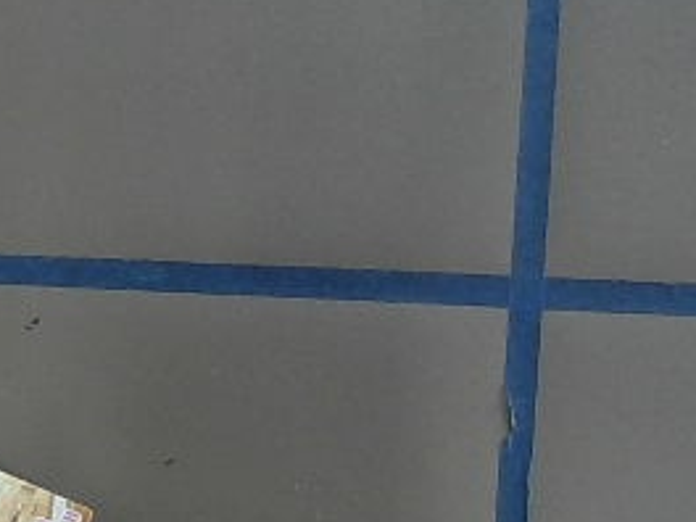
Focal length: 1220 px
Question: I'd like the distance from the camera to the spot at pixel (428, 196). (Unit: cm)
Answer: About 39.0 cm.

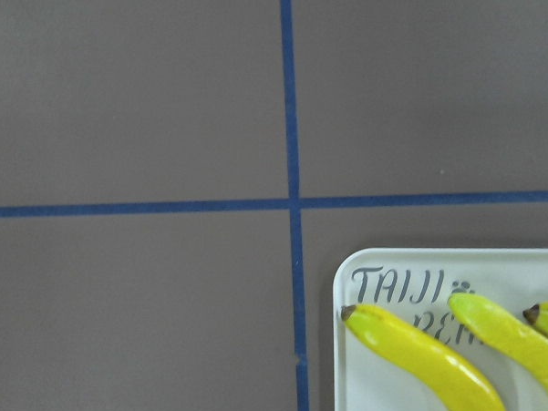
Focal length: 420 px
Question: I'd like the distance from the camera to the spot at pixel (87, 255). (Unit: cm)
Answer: About 37.0 cm.

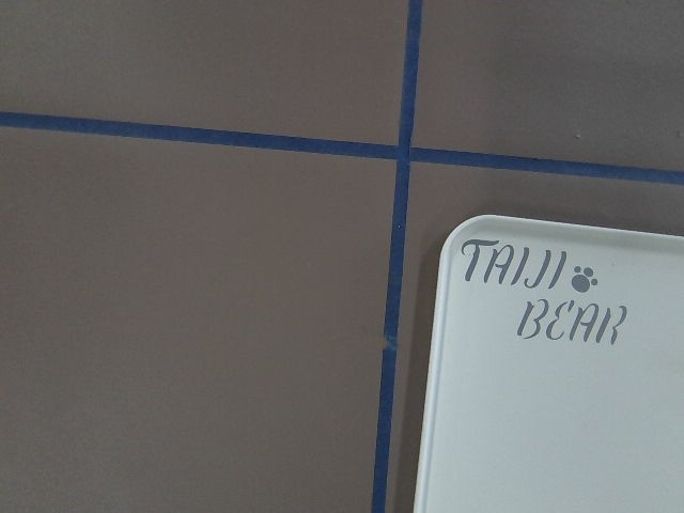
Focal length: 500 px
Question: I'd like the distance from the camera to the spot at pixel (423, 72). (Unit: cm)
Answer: About 35.6 cm.

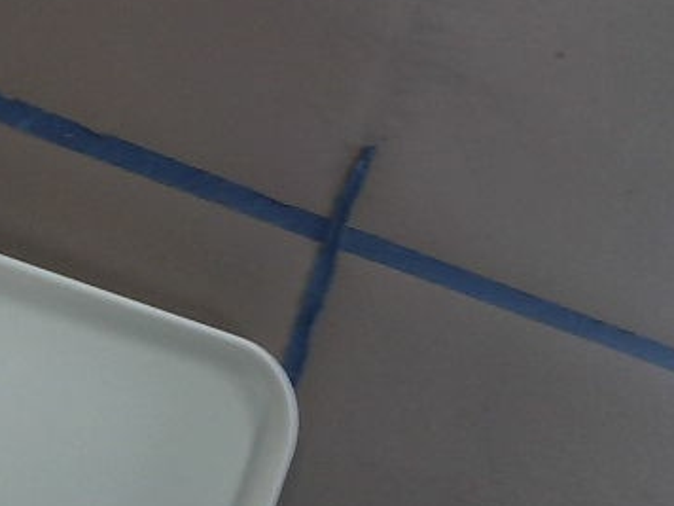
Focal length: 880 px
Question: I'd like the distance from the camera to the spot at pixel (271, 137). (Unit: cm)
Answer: About 33.6 cm.

